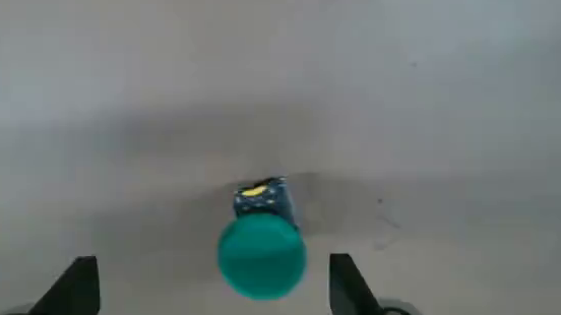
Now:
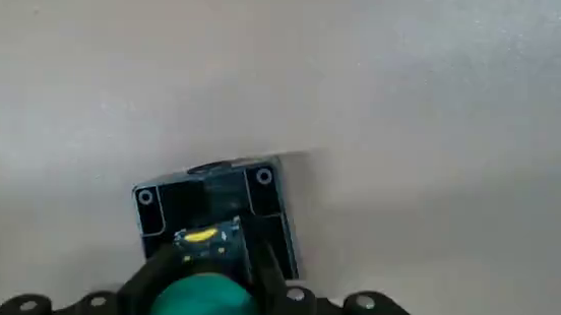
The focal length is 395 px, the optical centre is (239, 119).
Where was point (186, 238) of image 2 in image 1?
moved
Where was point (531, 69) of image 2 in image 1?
[67, 143]
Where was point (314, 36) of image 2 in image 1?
out of view
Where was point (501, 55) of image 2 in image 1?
[49, 130]
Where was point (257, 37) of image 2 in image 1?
out of view
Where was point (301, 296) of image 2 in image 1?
on the gripper
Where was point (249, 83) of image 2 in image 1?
out of view
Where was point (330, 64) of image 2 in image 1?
out of view
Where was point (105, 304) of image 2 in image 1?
on the gripper
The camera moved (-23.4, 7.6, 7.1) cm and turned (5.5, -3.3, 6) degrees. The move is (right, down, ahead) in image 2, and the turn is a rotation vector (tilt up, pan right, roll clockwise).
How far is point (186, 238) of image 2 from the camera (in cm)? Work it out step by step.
Match in image 1: it moved, so can't triangulate
Depth ≈ 15.9 cm
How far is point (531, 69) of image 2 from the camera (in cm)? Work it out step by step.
Match in image 1: (67, 143)
Lens distortion: small
With the camera's turn undone = (67, 143) rotated by (-5.5, 3.3, -6) degrees = (97, 197)
Shift in x = 97 − 531 = -434 px
Pixels from centre = 97 − 239 = -142 px
Depth = (focal length × move right − pixels from centre × move ahead) ÷ shift = (395 × (-23.4) − (-142) × 7.1) ÷ (-434) = (-9243 − (-1008.2)) ÷ (-434) = -8234.8 ÷ (-434) = 19.0 cm
